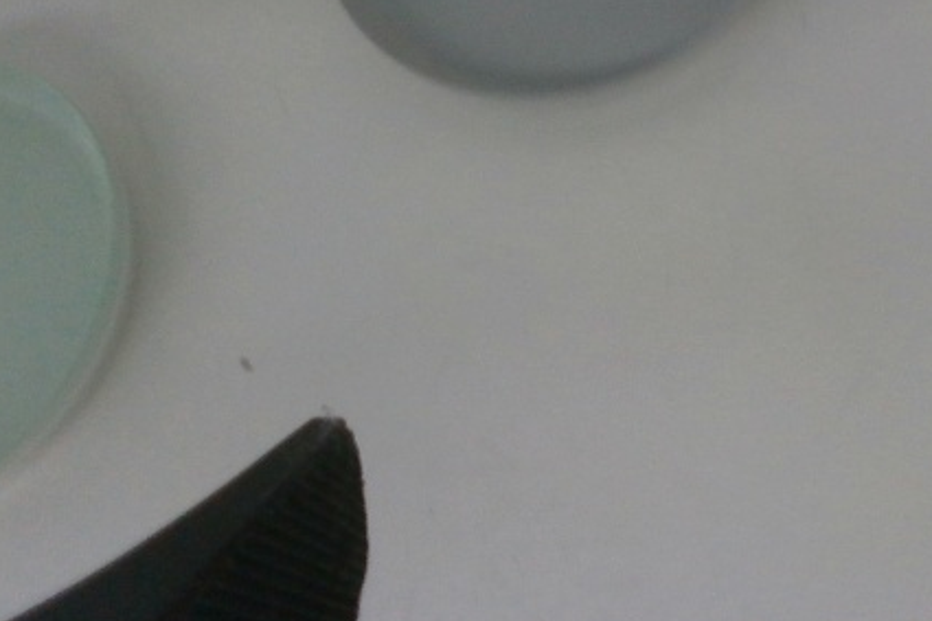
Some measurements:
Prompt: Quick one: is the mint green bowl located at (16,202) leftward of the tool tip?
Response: Yes.

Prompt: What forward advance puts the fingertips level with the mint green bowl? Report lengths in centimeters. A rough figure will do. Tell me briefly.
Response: The mint green bowl: 26 cm.

